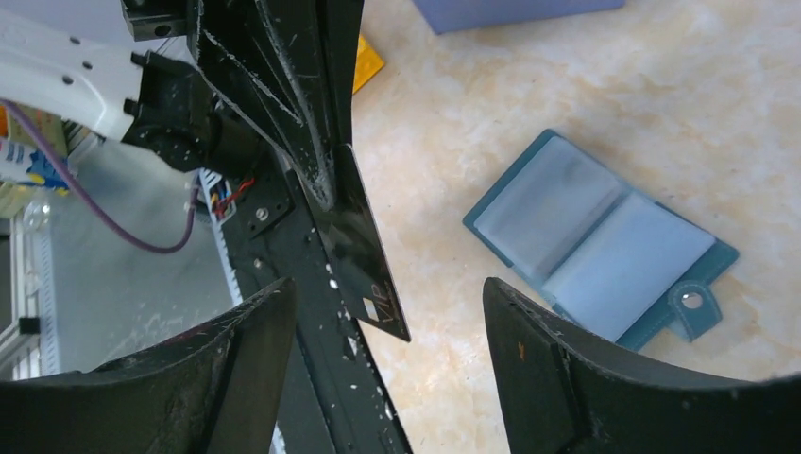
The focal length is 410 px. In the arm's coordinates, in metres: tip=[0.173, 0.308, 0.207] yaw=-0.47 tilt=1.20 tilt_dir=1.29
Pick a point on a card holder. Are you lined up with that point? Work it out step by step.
Card holder: at (619, 262)
Where the gripper would land if lowered vertically: (504, 320)
Gap right in the image ≈ 0.083 m
Gap up in the image ≈ 0.035 m
Image right, in the arm's axes = (cos(yaw), sin(yaw)) = (cos(-0.47), sin(-0.47)) = (0.892, -0.453)
Image up, in the arm's axes = (-sin(yaw), cos(yaw)) = (0.453, 0.892)
Move = gap right × image right + gap up × image up = 0.083 × (0.892, -0.453) + 0.035 × (0.453, 0.892) = (0.090, -0.006) m
Goal = tip + move = (0.173, 0.308) + (0.090, -0.006) = (0.263, 0.302) m
Distance to move = √(0.090² + (-0.006)²) = 0.090 m
Lined up (within 0.02 m)? 0.090 ≥ 0.02, so no
